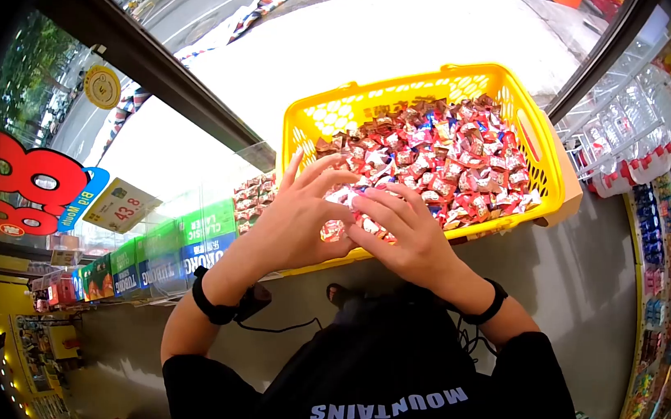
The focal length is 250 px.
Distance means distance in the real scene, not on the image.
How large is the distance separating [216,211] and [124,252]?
68.7 centimetres

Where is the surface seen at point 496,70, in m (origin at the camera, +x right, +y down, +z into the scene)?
(0.310, -0.281, 0.365)

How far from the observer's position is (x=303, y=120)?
482 mm

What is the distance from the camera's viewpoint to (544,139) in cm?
31.5

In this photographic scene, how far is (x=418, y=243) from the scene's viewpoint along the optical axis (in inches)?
10.00

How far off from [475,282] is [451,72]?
37.2 centimetres

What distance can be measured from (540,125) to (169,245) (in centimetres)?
109.4

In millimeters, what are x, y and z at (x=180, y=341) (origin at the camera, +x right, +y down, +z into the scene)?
(-206, 168, 251)

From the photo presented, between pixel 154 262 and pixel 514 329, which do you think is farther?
pixel 154 262

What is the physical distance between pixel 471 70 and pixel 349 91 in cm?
24.7

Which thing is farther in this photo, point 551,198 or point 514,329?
point 551,198

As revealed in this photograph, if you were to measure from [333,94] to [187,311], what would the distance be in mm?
420

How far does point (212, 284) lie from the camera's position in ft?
0.820

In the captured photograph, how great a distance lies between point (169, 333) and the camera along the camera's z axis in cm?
25.6

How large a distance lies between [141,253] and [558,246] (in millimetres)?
2600

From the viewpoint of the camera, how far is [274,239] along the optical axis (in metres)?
0.248

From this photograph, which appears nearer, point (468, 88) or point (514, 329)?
point (514, 329)

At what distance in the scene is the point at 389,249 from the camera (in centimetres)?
26.1

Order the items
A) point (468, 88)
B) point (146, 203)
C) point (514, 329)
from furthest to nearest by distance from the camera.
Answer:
point (146, 203), point (468, 88), point (514, 329)

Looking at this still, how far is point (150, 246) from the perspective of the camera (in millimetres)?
793

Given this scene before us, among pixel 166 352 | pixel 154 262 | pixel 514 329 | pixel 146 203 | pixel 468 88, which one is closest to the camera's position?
pixel 166 352

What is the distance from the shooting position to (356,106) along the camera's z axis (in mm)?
475

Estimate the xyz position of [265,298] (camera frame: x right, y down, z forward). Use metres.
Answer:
(-0.096, 0.118, 0.315)
